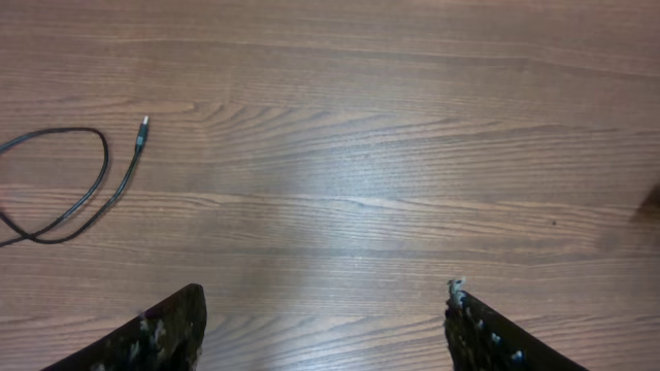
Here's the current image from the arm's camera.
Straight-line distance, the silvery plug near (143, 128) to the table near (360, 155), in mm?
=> 293
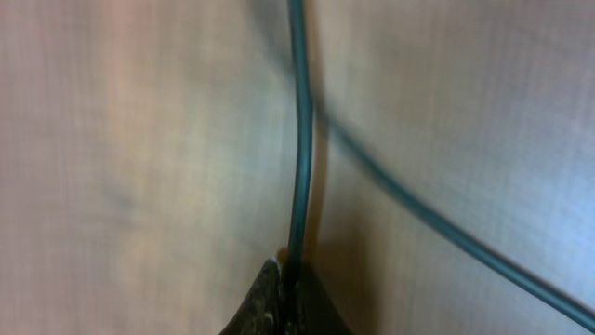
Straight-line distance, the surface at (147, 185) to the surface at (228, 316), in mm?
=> 58
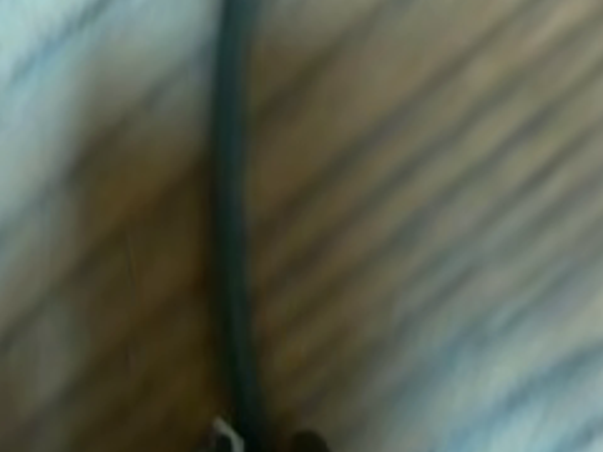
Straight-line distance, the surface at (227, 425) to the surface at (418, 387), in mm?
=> 24
